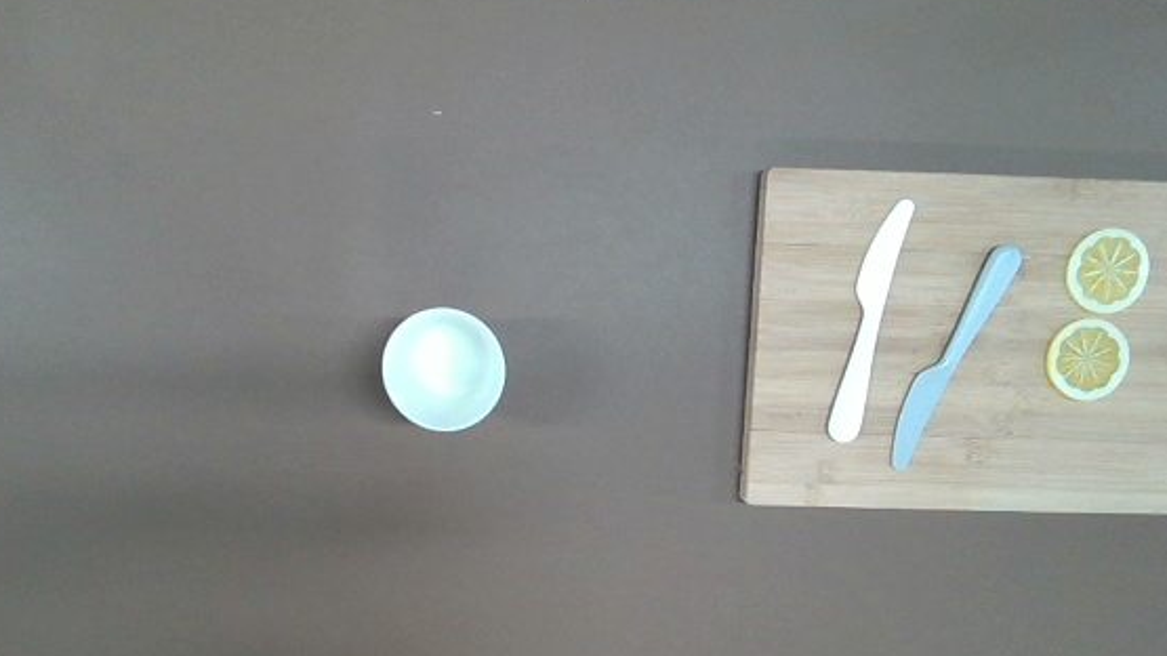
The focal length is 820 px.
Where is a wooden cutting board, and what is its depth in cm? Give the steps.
Location: (1006, 446)
Opposite edges: (960, 507), (972, 175)
Span in the image = √((972 - 960)² + (507 - 175)²) = 332 px
Physical span ≈ 23.6 cm
Depth = focal length × physical span / span in the image = 820 × 23.6 / 332 = 58.3 cm
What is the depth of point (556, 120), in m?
0.563
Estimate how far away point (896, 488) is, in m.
0.586
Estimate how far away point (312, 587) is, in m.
0.602
